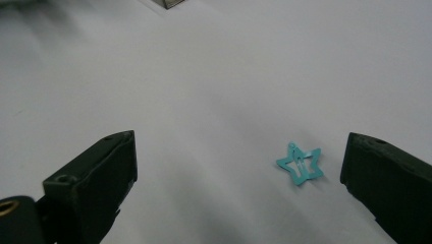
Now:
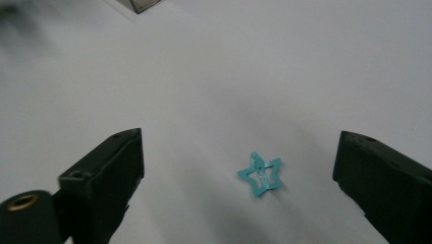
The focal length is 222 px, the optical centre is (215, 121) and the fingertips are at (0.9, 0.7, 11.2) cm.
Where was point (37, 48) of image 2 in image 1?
[68, 37]
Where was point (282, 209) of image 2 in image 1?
[324, 200]
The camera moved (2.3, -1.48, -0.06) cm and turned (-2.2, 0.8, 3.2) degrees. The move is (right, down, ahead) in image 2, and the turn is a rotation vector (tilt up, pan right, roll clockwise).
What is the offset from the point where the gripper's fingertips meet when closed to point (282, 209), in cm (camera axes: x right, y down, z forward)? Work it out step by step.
Match in image 1: (324, 200)
Lens distortion: small
With the camera's turn undone = (324, 200) rotated by (2.2, -0.8, -3.2) degrees = (323, 184)
Shift in x = 323 - 282 = 41 px
Pixels from centre = 323 - 215 = 108 px
Depth = (focal length * move right - pixels from centre * move ahead) / shift = (222 * 2.3 - 108 * (-0.06)) / 41 = (510.6 - (-6.48)) / 41 = 517.08 / 41 = 12.6 cm
Right of the camera = (x - centre x) * depth / focal length = (282 - 215) * 12.6 / 222 = 3.8 cm
Down from the camera = (y - centre y) * depth / focal length = (209 - 121) * 12.6 / 222 = 5.0 cm
Offset = (right, down, depth) - fingertips = (3.8, 5.0, 12.6) - (0.9, 0.7, 11.2) = (2.9, 4.3, 1.4) cm
Would the fingertips close on that exact spot? no
